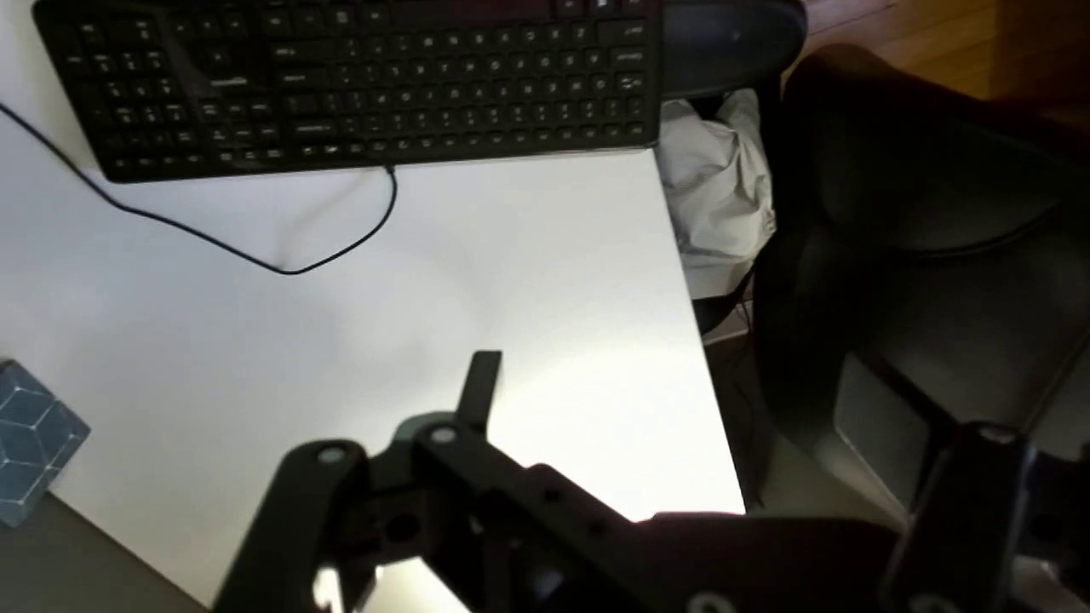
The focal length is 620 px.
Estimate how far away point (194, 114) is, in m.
0.48
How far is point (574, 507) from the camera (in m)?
0.09
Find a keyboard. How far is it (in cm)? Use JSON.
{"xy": [282, 86], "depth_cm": 47.3}
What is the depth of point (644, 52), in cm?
47.4
